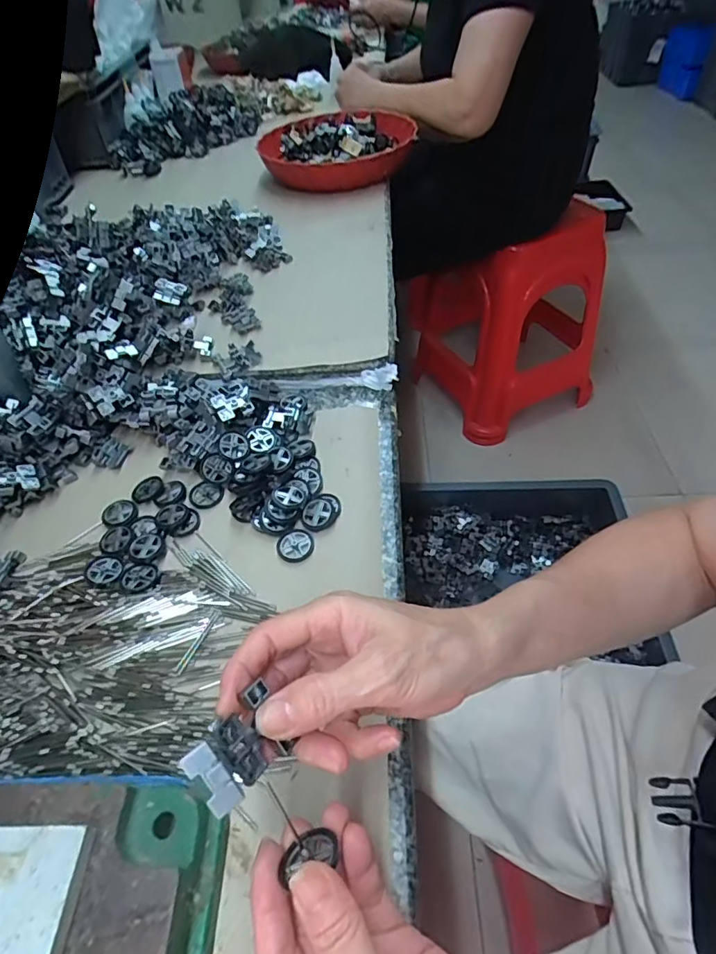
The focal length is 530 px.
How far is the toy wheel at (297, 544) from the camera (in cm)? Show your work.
Endpoints: (276, 546), (314, 546)
Actual span ≈ 2.9 cm
Span in the image = 314 - 276 = 38 px
Distance from the camera = focal length × actual span / span in the image = 530 × 2.9 / 38 = 40.4 cm
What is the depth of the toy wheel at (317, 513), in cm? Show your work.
Endpoints: (320, 495), (320, 531)
Actual span ≈ 2.9 cm
Span in the image = 531 - 495 = 36 px
Distance from the camera = focal length × actual span / span in the image = 530 × 2.9 / 36 = 42.7 cm
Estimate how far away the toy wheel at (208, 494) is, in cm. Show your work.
Endpoints: (188, 495), (224, 495)
Actual span ≈ 3.0 cm
Span in the image = 224 - 188 = 36 px
Distance from the camera = focal length × actual span / span in the image = 530 × 3.0 / 36 = 44.2 cm
